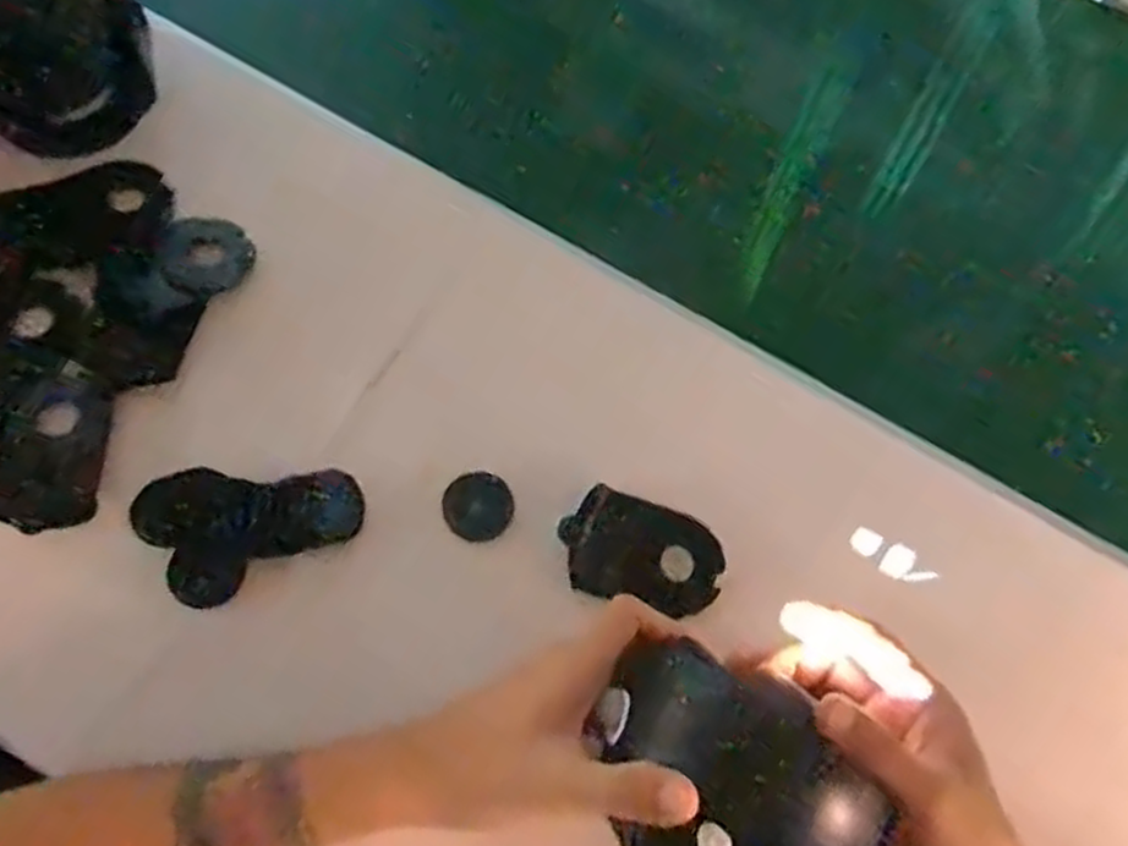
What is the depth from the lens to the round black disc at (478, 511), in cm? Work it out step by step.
Edge pixels: (441, 506), (515, 506)
Real size across the line of sight ≈ 4.0 cm
Size in the image = 515 - 441 = 74 px
Focal length ≈ 940 px
Distance from the camera = focal length * real size / size in the image = 940 * 4.0 / 74 = 50.8 cm
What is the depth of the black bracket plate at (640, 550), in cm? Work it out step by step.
Edge pixels: (557, 529), (720, 589)
Real size across the line of sight ≈ 9.3 cm
Size in the image = sqrt((720 - 557)^2 + (589 - 529)^2) = 174 px
Distance from the camera = focal length * real size / size in the image = 940 * 9.3 / 174 = 50.2 cm
